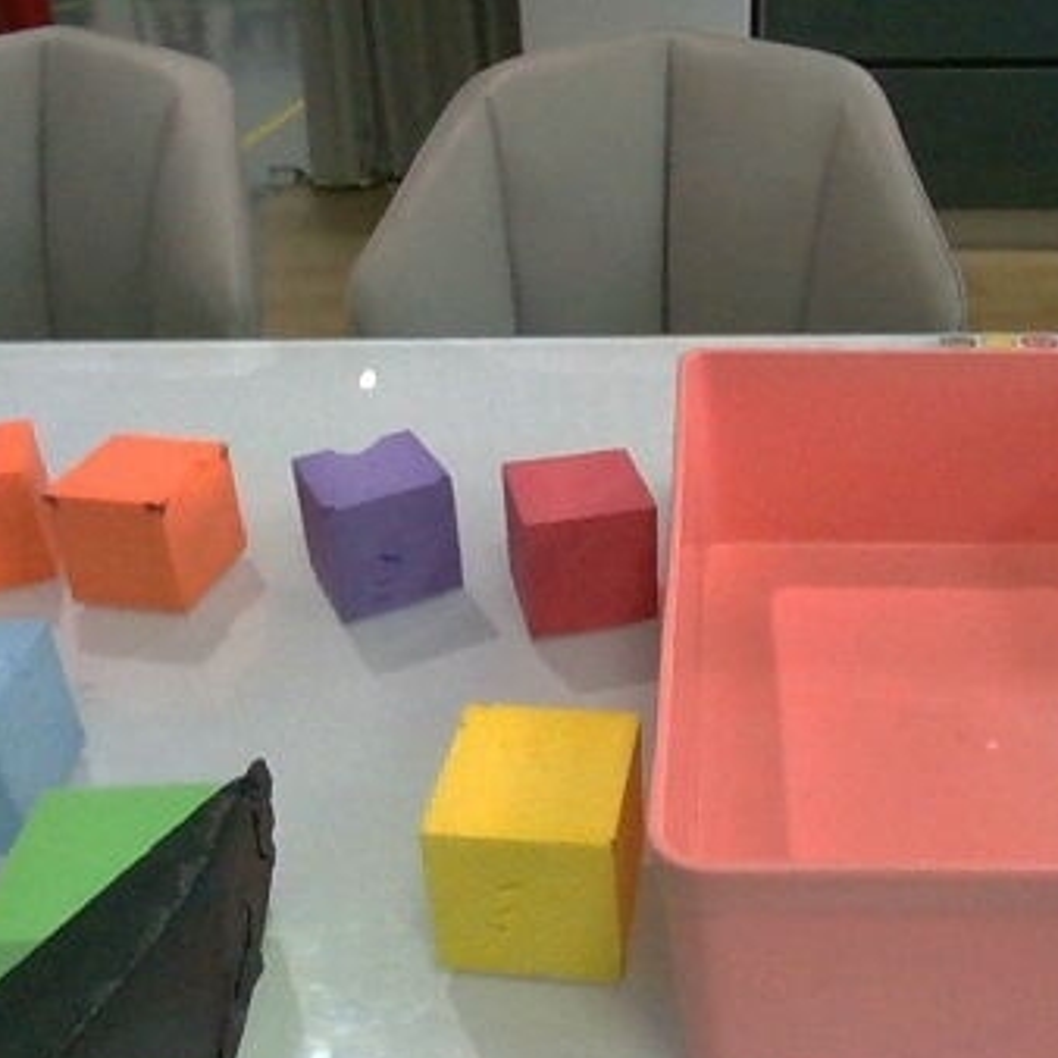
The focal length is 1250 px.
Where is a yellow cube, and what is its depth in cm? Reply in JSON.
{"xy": [533, 812], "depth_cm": 37.9}
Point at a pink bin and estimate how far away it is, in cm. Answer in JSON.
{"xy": [1028, 630], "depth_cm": 56.3}
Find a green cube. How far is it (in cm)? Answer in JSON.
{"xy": [82, 840], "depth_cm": 36.8}
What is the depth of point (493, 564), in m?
0.622
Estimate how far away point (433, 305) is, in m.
1.003
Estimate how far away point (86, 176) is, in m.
1.076
